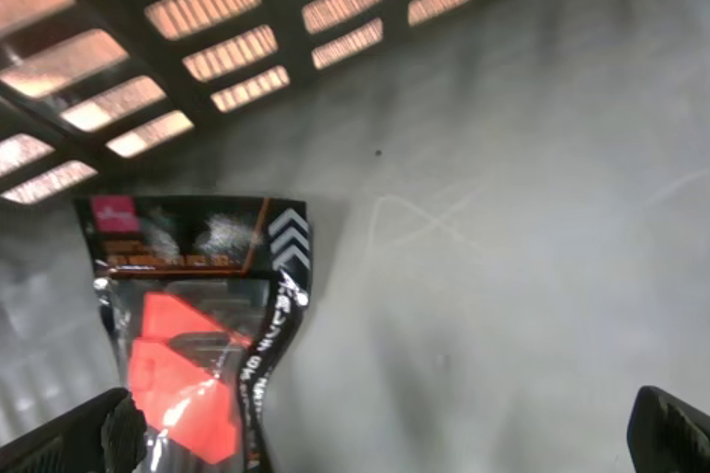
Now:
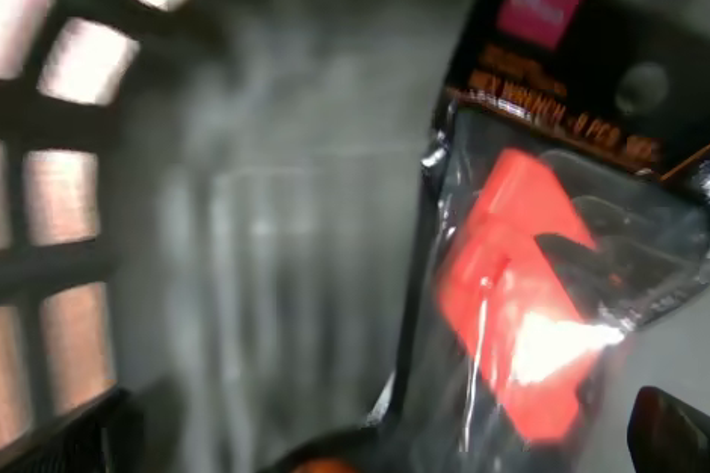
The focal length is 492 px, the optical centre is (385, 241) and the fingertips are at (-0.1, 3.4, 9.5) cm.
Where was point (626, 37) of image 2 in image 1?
[177, 210]
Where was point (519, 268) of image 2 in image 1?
[160, 364]
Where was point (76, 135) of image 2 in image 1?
out of view
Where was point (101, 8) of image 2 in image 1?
out of view
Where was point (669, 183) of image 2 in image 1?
[246, 272]
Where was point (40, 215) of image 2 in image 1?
out of view
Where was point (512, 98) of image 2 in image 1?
[137, 263]
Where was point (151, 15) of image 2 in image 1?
out of view
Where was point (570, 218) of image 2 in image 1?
[197, 318]
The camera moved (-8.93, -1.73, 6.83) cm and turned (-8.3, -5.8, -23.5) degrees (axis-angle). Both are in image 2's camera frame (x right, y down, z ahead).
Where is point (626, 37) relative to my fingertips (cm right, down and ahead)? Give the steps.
In image 1: (177, 210)
Lens distortion: small
With the camera's turn undone = (177, 210) rotated by (8.3, 5.8, 23.5) degrees = (270, 71)
Shift in x = 270 − 626 = -356 px
Pixels from centre = 270 − 385 = -115 px
Depth = (focal length × move right − pixels from centre × move ahead) / shift = (492 × (-8.93) − (-115) × 6.83) / (-356) = (-4393.56 − (-785.45)) / (-356) = -3608.11 / (-356) = 10.1 cm
Right of the camera = (x − centre x) × depth / focal length = (626 − 385) × 10.1 / 492 = 4.9 cm
Down from the camera = (y − centre y) × depth / focal length = (37 − 241) × 10.1 / 492 = -4.2 cm
Offset = (right, down, depth) − fingertips = (4.9, -4.2, 10.1) − (-0.1, 3.4, 9.5) = (5.0, -7.6, 0.6) cm
Between the fingers? no
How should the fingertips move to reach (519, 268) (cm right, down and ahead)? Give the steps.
In image 1: (160, 364)
Lens distortion: small
With the camera's turn undone = (160, 364) rotated by (8.3, 5.8, 23.5) degrees = (205, 205)
Shift in x = 205 − 519 = -314 px
Pixels from centre = 205 − 385 = -180 px
Depth = (focal length × move right − pixels from centre × move ahead) / shift = (492 × (-8.93) − (-180) × 6.83) / (-314) = (-4393.56 − (-1229.4)) / (-314) = -3164.16 / (-314) = 10.1 cm
Right of the camera = (x − centre x) × depth / focal length = (519 − 385) × 10.1 / 492 = 2.8 cm
Down from the camera = (y − centre y) × depth / focal length = (268 − 241) × 10.1 / 492 = 0.6 cm
Offset = (right, down, depth) − fingertips = (2.8, 0.6, 10.1) − (-0.1, 3.4, 9.5) = (2.9, -2.8, 0.6) cm
Between the fingers? no
